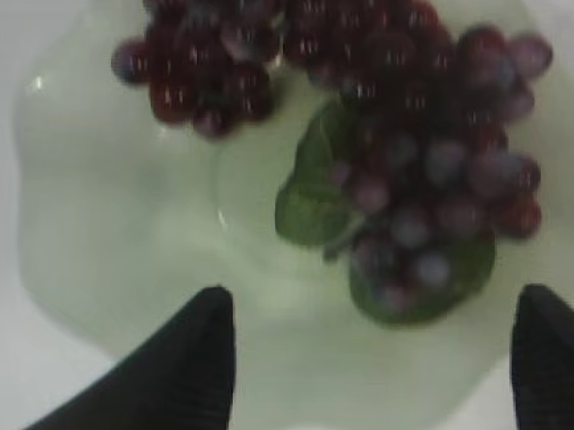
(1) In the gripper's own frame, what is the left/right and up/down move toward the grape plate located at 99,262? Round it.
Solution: left: 11 centimetres, then down: 7 centimetres
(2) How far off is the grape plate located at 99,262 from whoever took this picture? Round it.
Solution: around 28 centimetres
